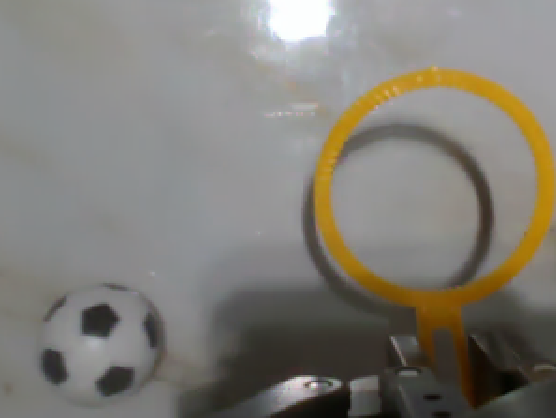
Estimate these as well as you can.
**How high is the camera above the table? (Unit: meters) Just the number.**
0.269

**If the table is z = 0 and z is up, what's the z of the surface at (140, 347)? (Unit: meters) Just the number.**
0.028

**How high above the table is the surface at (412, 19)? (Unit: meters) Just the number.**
0.000

